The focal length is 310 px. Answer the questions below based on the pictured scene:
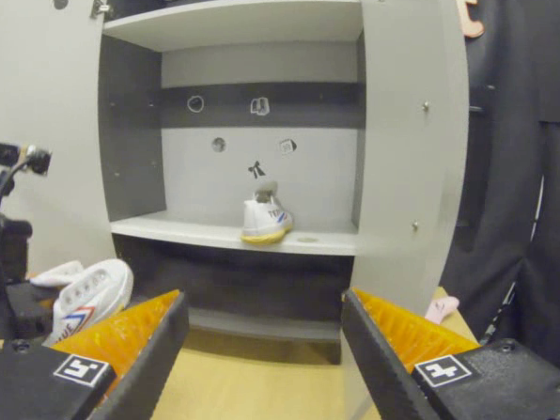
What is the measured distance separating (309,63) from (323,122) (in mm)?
165

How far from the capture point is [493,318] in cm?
102.8

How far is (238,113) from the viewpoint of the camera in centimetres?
68.0

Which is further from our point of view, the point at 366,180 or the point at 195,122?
the point at 195,122

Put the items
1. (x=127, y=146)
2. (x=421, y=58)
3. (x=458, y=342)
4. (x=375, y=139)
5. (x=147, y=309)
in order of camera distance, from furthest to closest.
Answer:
1. (x=127, y=146)
2. (x=375, y=139)
3. (x=421, y=58)
4. (x=147, y=309)
5. (x=458, y=342)

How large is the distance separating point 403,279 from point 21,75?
52.6cm

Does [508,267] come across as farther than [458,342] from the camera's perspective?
Yes

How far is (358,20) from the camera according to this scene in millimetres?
428

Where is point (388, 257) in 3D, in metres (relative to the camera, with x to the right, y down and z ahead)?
(0.110, 0.057, 0.287)

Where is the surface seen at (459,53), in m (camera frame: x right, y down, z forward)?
(0.115, -0.105, 0.137)

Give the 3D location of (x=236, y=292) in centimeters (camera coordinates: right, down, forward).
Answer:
(-9.3, 20.8, 63.3)

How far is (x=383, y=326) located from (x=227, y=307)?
513mm

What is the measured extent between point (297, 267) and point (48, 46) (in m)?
0.746

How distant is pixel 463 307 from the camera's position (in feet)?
3.376

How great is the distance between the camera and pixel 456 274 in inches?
38.85

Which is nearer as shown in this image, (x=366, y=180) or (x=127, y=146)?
(x=366, y=180)

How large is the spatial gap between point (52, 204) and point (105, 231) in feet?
0.491

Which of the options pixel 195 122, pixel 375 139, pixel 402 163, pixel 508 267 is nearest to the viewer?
pixel 402 163

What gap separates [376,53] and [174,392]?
715mm

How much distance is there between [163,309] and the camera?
0.132 metres

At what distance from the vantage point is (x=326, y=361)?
22.05 inches

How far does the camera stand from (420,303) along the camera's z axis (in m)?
0.196

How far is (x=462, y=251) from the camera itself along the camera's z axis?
0.953m
